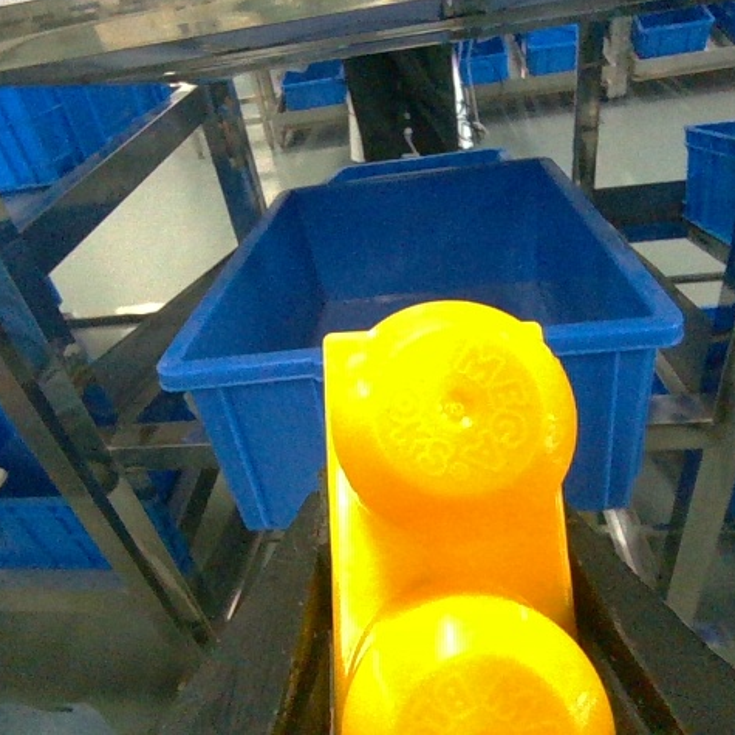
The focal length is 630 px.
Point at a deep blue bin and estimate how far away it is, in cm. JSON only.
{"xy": [252, 441], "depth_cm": 46.7}
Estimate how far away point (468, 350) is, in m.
0.07
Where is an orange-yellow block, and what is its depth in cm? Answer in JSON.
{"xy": [454, 410], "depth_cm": 6.8}
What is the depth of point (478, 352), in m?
0.07
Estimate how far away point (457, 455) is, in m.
0.07
